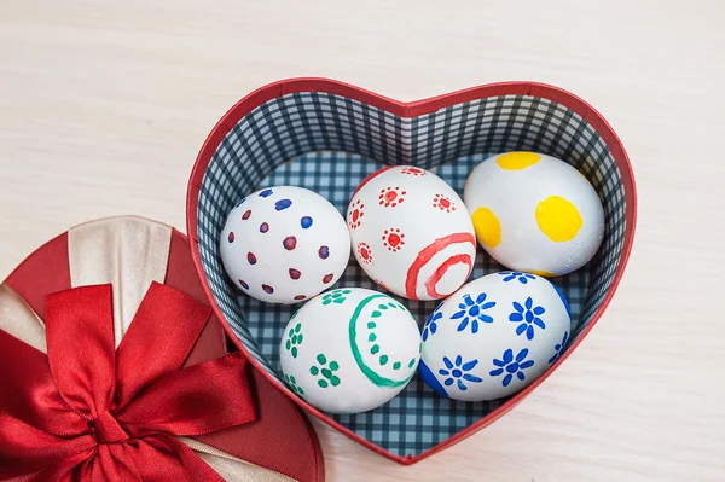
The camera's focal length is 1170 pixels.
**How far away from the viewer does the heart-shaped box at [416, 137] sit (inches)? Use a full sentence.**
Along the camera's viewing axis, the heart-shaped box at [416, 137] is 18.0 in out.

**How broad is the egg with yellow dot at [534, 213] (inches)? Use a full sentence.**
For the egg with yellow dot at [534, 213], the width is 1.8 in.

**Measured side to side, is the egg with green flower pattern at [349, 350] larger than 3 in? Write 1 for yes and 0 for no.**
0

**What is the true 3D distance from the decorated easter egg at [494, 336] to the egg with yellow dot at [534, 213] (inches)? Use a full sentence.**
A string stretched from the decorated easter egg at [494, 336] to the egg with yellow dot at [534, 213] would measure 1.9 in.

**Can you estimate how wide the decorated easter egg at [494, 336] actually is (inches)? Tell me briefly.**
The decorated easter egg at [494, 336] is roughly 1.7 in across.

